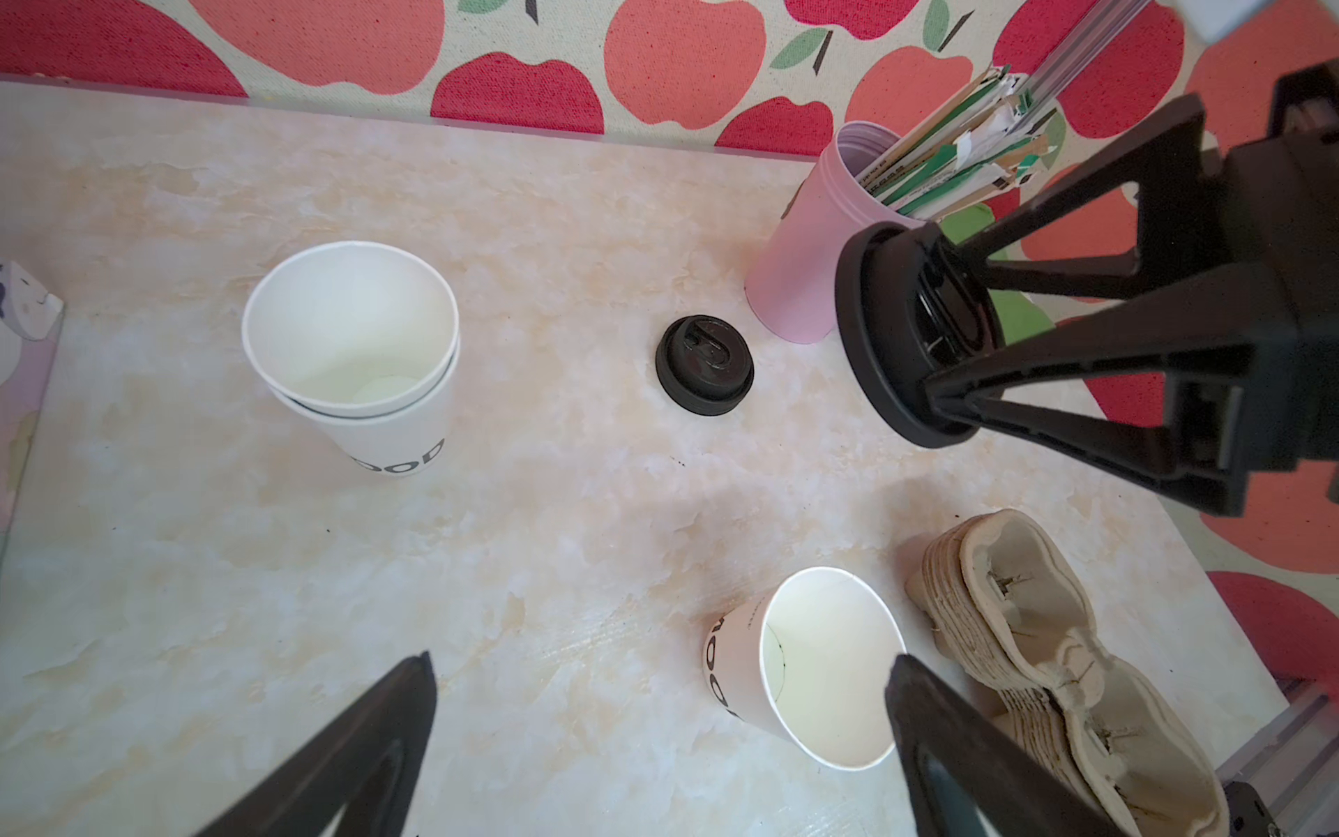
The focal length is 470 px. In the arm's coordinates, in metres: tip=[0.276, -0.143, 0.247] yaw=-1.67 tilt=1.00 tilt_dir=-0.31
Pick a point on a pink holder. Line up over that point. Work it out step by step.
Pink holder: pixel (788, 286)
Where the gripper would land: (543, 679)
Offset right in the picture ≈ 0.184 m
Offset up in the picture ≈ 0.301 m
Picture right, in the arm's axes = (cos(yaw), sin(yaw)) = (cos(-1.67), sin(-1.67)) = (-0.099, -0.995)
Picture up, in the arm's axes = (-sin(yaw), cos(yaw)) = (0.995, -0.099)
Move = offset right · picture right + offset up · picture up = 0.184 · (-0.099, -0.995) + 0.301 · (0.995, -0.099) = (0.281, -0.213) m
Goal = tip + move = (0.276, -0.143) + (0.281, -0.213) = (0.557, -0.356) m
Distance to move = √(0.281² + (-0.213)²) = 0.353 m
Already lined up (within 0.02 m)? 0.353 ≥ 0.02, so no
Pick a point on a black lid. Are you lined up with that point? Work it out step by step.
Black lid: pixel (704, 361)
Where the gripper would land: (543, 679)
Offset right in the picture ≈ 0.106 m
Offset up in the picture ≈ 0.223 m
Picture right, in the arm's axes = (cos(yaw), sin(yaw)) = (cos(-1.67), sin(-1.67)) = (-0.099, -0.995)
Picture up, in the arm's axes = (-sin(yaw), cos(yaw)) = (0.995, -0.099)
Move = offset right · picture right + offset up · picture up = 0.106 · (-0.099, -0.995) + 0.223 · (0.995, -0.099) = (0.211, -0.128) m
Goal = tip + move = (0.276, -0.143) + (0.211, -0.128) = (0.487, -0.271) m
Distance to move = √(0.211² + (-0.128)²) = 0.247 m
Lined up (within 0.02 m)? 0.247 ≥ 0.02, so no
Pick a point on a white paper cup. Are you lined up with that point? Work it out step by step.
White paper cup: pixel (802, 649)
Where the gripper would land: (543, 679)
Offset right in the picture ≈ 0.172 m
Offset up in the picture ≈ 0.016 m
Picture right, in the arm's axes = (cos(yaw), sin(yaw)) = (cos(-1.67), sin(-1.67)) = (-0.099, -0.995)
Picture up, in the arm's axes = (-sin(yaw), cos(yaw)) = (0.995, -0.099)
Move = offset right · picture right + offset up · picture up = 0.172 · (-0.099, -0.995) + 0.016 · (0.995, -0.099) = (-0.001, -0.173) m
Goal = tip + move = (0.276, -0.143) + (-0.001, -0.173) = (0.275, -0.316) m
Distance to move = √((-0.001)² + (-0.173)²) = 0.173 m
Lined up (within 0.02 m)? 0.173 ≥ 0.02, so no
